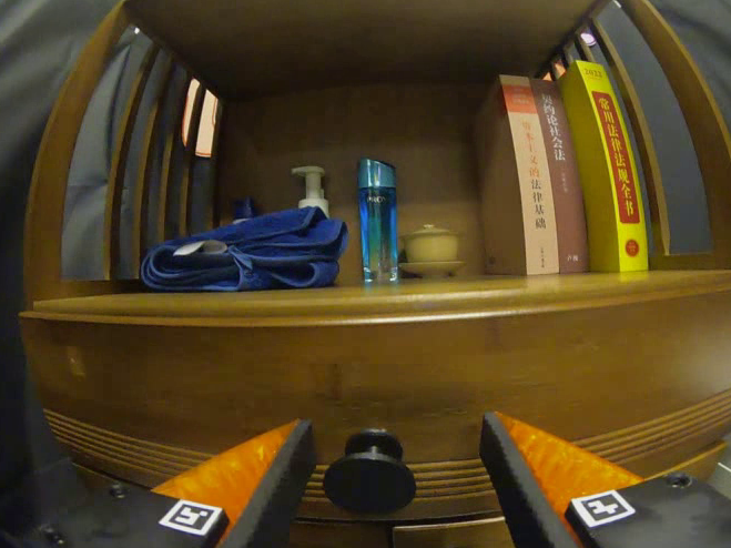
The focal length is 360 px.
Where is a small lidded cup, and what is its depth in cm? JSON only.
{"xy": [432, 246], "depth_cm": 51.7}
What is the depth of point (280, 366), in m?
0.199
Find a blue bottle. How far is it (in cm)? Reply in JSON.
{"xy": [377, 220], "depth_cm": 54.1}
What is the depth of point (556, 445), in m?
0.109
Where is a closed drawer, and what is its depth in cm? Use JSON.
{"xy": [389, 388], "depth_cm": 19.8}
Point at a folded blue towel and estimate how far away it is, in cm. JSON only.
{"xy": [245, 252], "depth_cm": 34.5}
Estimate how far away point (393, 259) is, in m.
0.546
